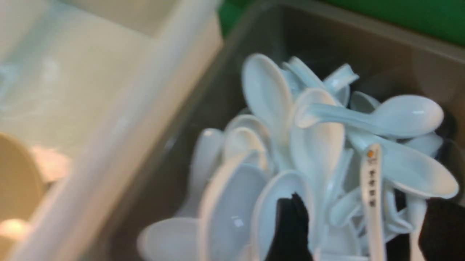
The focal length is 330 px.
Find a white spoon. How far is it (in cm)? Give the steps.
Pixel: (372, 158)
Edge pixels: (363, 202), (381, 202)
Span in pixels = 381 - 363 = 18 px
Actual span ≈ 1.2 cm
Depth = focal length * actual span / span in pixels = 330 * 1.2 / 18 = 22.0 cm
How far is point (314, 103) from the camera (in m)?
0.243
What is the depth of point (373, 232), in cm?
22.9
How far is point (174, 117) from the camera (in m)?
0.291
